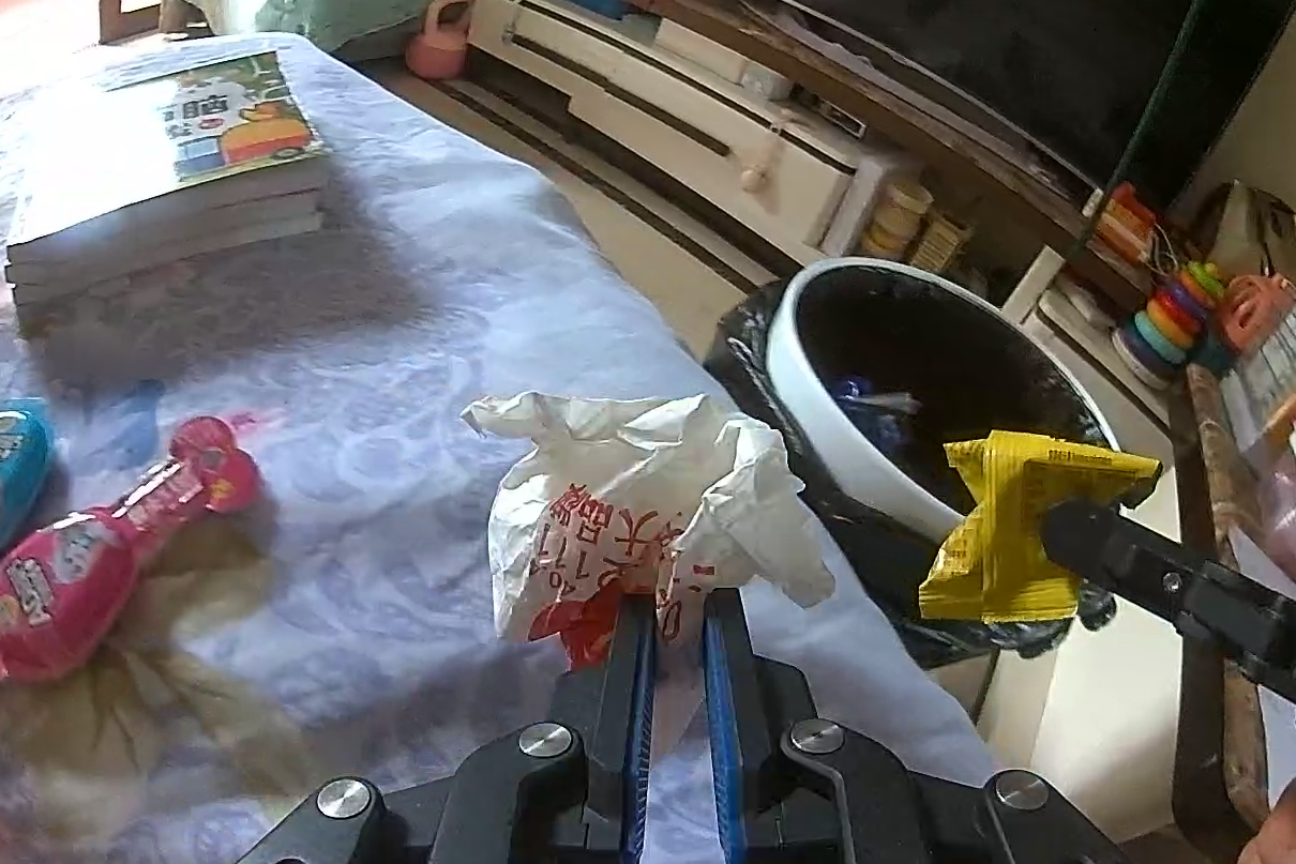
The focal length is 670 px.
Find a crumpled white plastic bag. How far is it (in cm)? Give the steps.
Pixel: (636, 514)
Edge pixels: (488, 540), (799, 492)
Apparent span = √((799 − 488)² + (540 − 492)²) = 315 px
Actual span ≈ 5.7 cm
Depth = focal length × actual span ÷ apparent span = 670 × 5.7 ÷ 315 = 12.1 cm
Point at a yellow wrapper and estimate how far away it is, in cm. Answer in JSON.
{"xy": [1010, 546], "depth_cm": 14.6}
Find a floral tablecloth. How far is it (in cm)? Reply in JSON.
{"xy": [412, 288], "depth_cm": 24.4}
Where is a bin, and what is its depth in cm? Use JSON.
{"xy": [807, 375], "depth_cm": 24.3}
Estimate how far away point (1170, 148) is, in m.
0.856
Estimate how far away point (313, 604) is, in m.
0.152
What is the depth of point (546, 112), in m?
1.446
